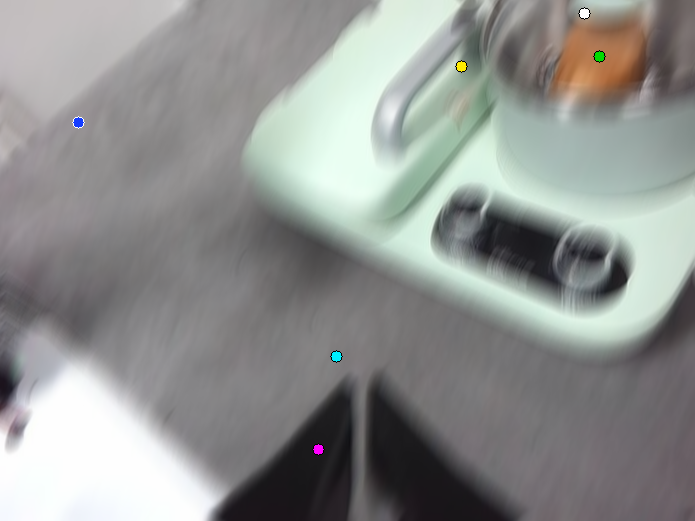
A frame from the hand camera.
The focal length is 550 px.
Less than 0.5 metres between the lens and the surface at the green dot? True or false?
True.
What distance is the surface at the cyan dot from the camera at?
About 0.429 metres.
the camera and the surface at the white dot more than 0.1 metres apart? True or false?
True.
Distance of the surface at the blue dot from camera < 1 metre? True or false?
True.
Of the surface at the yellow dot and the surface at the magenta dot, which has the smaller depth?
The surface at the magenta dot.
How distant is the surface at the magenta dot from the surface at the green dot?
About 0.329 metres.
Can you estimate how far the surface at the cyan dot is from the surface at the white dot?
About 0.287 metres.
